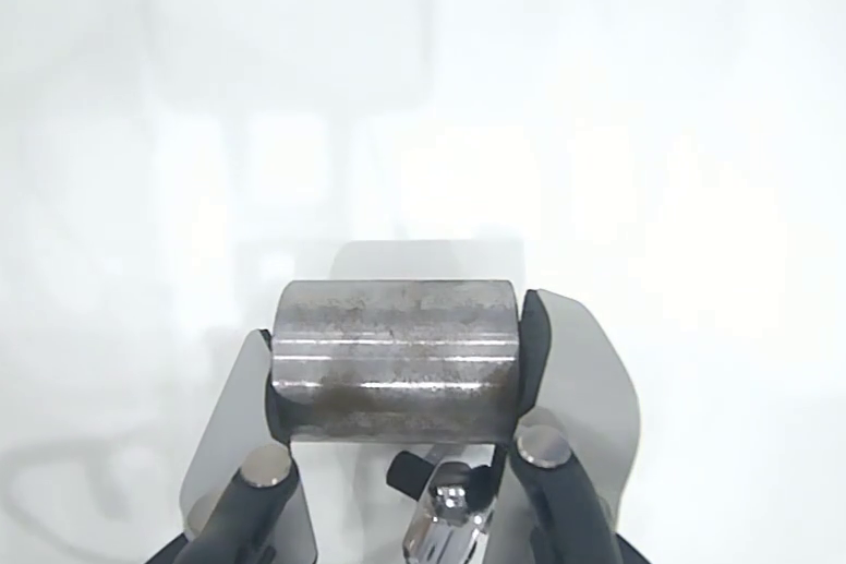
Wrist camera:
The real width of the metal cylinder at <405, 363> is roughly 3.6 cm.
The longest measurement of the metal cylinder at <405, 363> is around 5.2 cm.
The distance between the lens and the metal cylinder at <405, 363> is 11.2 cm.
